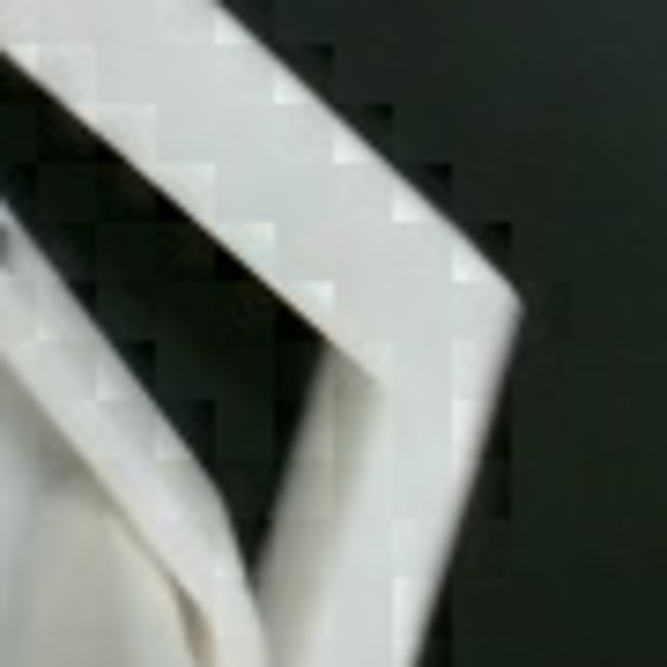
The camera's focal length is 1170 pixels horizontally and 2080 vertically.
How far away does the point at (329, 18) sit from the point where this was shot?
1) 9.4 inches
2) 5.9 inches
1)
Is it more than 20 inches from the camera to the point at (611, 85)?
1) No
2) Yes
1)
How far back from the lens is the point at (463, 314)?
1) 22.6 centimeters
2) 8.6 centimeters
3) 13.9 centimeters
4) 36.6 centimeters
1)
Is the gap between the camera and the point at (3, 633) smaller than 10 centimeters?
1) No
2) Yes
1)
